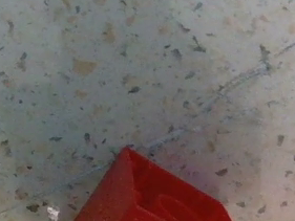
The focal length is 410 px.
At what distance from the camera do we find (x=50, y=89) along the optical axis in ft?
0.321

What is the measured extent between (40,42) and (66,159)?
3.0cm

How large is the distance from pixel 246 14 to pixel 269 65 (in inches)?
0.54

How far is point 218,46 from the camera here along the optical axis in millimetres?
99

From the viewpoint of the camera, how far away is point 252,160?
0.108 metres

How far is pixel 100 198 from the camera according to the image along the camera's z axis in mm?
96

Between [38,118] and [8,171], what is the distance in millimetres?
16

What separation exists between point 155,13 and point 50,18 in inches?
0.97

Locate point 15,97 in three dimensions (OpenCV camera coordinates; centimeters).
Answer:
(-3.2, -0.3, 9.8)

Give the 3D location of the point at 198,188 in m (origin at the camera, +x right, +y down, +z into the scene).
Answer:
(0.013, 0.020, 0.108)

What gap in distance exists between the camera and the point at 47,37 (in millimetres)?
95

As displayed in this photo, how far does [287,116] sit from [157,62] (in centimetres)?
3.6

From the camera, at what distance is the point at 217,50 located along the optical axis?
0.099 meters

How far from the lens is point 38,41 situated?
9.5cm

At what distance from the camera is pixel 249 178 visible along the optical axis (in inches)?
4.28

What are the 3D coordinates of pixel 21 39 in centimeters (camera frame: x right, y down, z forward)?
(-2.9, -1.7, 9.4)

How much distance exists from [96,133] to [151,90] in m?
0.017

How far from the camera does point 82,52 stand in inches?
3.79
